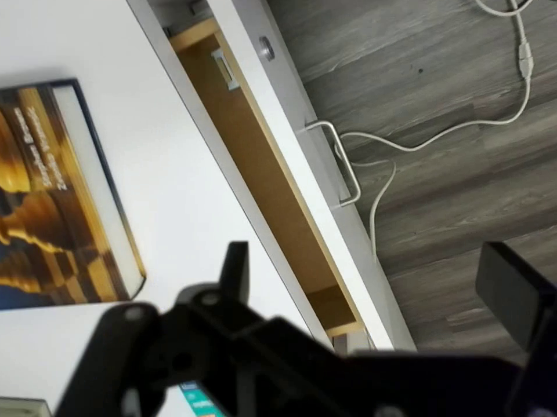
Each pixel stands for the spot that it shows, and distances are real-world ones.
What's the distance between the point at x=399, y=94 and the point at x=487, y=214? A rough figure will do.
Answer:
approximately 47 centimetres
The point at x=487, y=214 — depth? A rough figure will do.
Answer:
approximately 130 centimetres
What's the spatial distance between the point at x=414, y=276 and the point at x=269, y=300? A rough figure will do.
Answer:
approximately 110 centimetres
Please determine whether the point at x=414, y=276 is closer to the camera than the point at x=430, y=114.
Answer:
no
